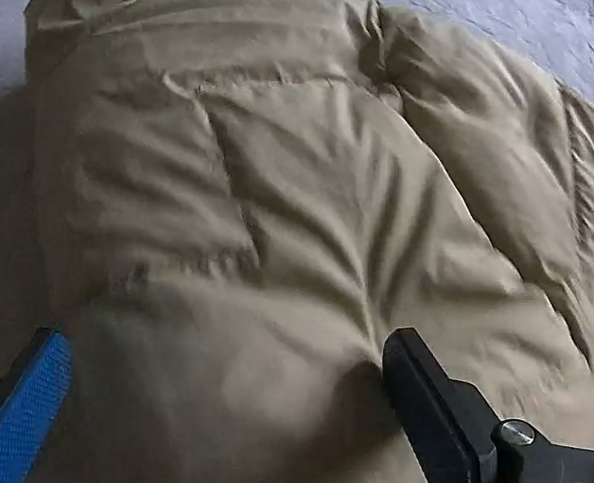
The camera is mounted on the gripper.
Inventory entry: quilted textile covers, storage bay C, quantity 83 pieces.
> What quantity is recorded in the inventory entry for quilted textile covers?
The recorded quantity is 83 pieces.
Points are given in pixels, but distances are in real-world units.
> Estimate the distance that separates the spot at pixel (101, 106) and the spot at pixel (310, 285).
About 8 cm
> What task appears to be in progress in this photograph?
The gripper appears to be handling or preparing to grasp a padded fabric item, possibly in order to fold or arrange it.
> Of the two, the spot at pixel (310, 285) and the spot at pixel (403, 116), which one is farther back?
The spot at pixel (403, 116)
> Could you tell me how far apart the spot at pixel (166, 21) and the tan padded jacket at (299, 220) really are?
About 8 cm
> How far into the scene is the tan padded jacket at (299, 220), counting from the camera?
About 12 cm
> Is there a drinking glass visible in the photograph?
No, there is no drinking glass visible in the photograph.
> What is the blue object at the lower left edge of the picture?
It appears to be one of the gripper's fingers, with a blue textured surface.
